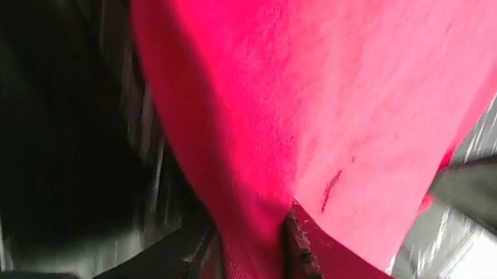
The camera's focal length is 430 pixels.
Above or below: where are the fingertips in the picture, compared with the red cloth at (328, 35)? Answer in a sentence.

In the picture, the fingertips are below the red cloth at (328, 35).

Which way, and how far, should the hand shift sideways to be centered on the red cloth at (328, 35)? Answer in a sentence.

The TCP must translate sideways to align with the red cloth, by 1 inch right.

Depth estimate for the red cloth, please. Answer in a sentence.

The photo places the red cloth at a depth of 5 inches.

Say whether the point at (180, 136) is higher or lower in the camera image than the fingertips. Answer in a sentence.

In the camera image, the point at (180, 136) appears higher than the fingertips.

